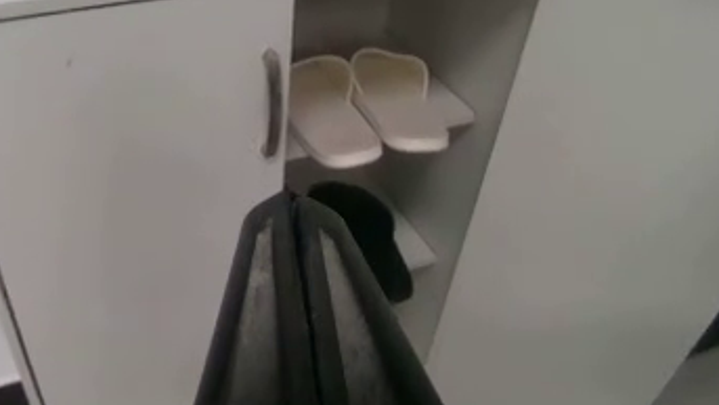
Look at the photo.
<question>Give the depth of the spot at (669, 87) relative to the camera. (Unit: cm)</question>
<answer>Approx. 61.9 centimeters</answer>
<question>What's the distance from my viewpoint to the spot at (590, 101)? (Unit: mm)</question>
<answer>Approx. 648 millimeters</answer>
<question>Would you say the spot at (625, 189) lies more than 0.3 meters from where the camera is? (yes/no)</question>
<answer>Yes</answer>
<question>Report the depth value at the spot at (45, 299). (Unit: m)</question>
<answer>Approx. 0.525 meters</answer>
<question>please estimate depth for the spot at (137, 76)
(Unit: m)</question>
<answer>Approx. 0.455 meters</answer>
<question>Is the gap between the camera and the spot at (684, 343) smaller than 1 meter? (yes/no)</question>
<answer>Yes</answer>
